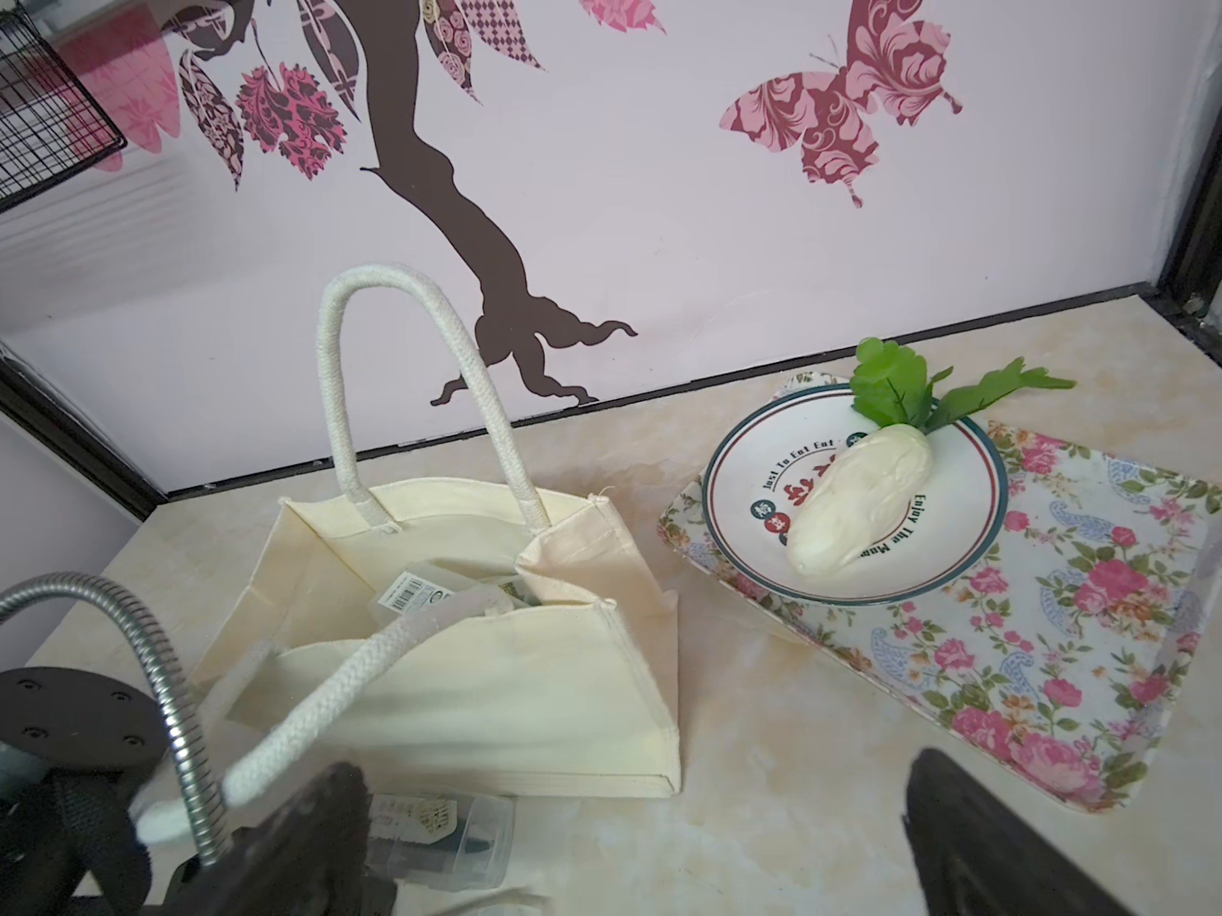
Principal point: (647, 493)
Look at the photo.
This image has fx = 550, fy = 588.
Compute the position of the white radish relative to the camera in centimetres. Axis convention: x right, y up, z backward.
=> (13.9, -1.8, -34.8)
